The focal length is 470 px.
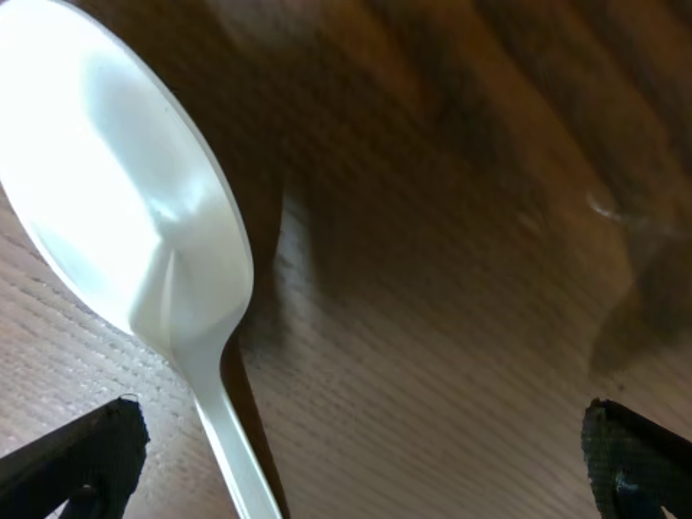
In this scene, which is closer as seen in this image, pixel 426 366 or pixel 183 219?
pixel 183 219

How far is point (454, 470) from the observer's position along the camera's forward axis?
0.399 ft

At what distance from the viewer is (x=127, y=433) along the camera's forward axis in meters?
0.09

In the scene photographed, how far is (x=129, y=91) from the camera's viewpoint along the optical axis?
0.07 meters

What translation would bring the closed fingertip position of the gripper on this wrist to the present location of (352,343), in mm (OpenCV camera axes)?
(0, -16, 8)

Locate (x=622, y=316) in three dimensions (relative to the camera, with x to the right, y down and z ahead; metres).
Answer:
(0.058, 0.012, 0.096)

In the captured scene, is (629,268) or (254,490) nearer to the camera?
(629,268)

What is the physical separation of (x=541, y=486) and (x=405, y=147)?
3.93 inches

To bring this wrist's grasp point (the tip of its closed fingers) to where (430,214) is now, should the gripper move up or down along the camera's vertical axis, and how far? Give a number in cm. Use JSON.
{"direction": "up", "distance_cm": 4.3}

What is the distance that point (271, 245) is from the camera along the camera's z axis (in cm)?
9.2

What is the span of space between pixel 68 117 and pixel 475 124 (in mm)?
65

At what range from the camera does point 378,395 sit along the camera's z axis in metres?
0.11

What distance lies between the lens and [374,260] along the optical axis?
9.3 centimetres

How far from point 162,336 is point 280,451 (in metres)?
0.05

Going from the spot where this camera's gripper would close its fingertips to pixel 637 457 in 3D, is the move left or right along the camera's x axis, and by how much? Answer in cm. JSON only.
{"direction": "right", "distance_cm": 4.7}

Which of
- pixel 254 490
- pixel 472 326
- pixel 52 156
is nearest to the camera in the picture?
pixel 52 156

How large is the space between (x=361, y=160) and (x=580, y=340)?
6.2 centimetres

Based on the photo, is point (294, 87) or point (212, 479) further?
point (212, 479)

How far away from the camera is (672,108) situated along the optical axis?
7.6 cm

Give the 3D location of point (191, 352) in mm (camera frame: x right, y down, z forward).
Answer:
(-31, 19, 96)

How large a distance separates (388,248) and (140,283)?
0.05m

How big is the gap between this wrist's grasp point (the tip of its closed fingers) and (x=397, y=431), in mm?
25

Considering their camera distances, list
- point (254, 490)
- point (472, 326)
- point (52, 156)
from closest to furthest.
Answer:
point (52, 156), point (472, 326), point (254, 490)

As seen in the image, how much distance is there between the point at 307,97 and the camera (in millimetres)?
79

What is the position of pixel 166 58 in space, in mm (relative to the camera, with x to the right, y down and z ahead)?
(-29, -33, 77)

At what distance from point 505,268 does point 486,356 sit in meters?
0.02

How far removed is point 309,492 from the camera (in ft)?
0.42
